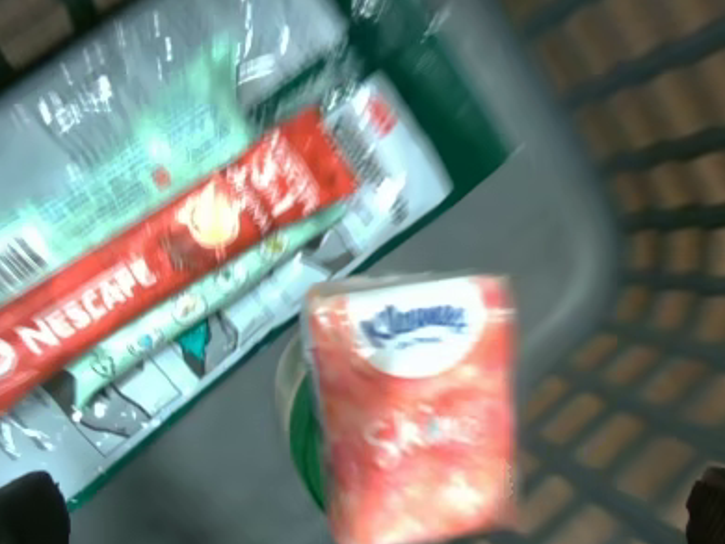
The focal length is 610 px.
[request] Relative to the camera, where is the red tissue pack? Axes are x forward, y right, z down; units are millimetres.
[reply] (160, 9, 32)
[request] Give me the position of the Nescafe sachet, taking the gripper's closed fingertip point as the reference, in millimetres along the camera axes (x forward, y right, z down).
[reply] (102, -79, -34)
